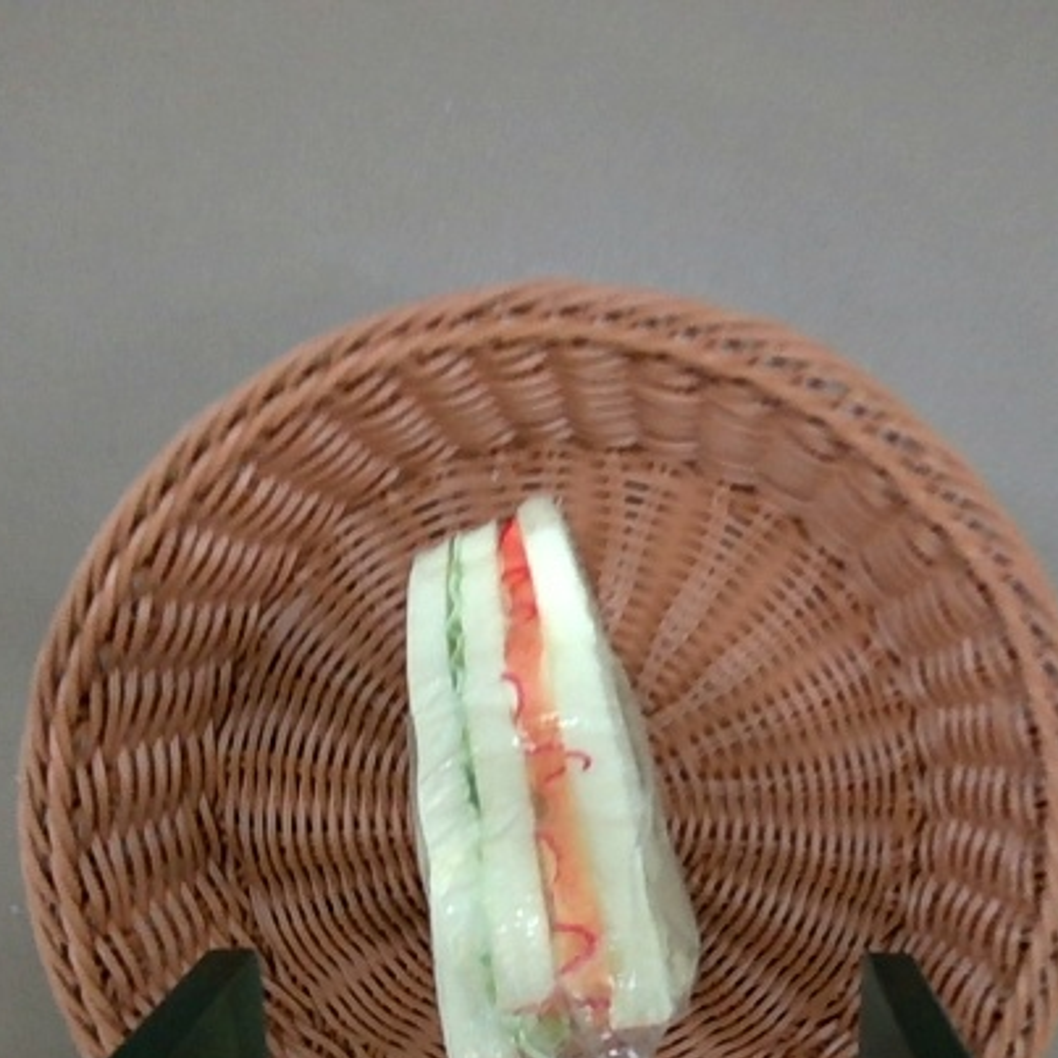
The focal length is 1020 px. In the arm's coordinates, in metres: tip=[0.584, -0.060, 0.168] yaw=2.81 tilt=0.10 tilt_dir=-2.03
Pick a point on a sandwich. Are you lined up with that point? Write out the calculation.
Sandwich: pixel (536, 817)
Where the gripper would land: (583, 873)
Error right in the image ≈ -0.010 m
Error up in the image ≈ 0.010 m
Image right, in the arm's axes = (cos(yaw), sin(yaw)) = (cos(2.81), sin(2.81)) = (-0.946, 0.326)
Image up, in the arm's axes = (-sin(yaw), cos(yaw)) = (-0.326, -0.946)
Move = error right * image right + error up * image up = -0.010 * (-0.946, 0.326) + 0.010 * (-0.326, -0.946) = (0.006, -0.013) m
Goal = tip + move = (0.584, -0.060) + (0.006, -0.013) = (0.590, -0.073) m
Distance to move = sqrt(0.006^2 + (-0.013)^2) = 0.014 m
Lined up (within 0.02 m)? 0.014 < 0.02, so yes
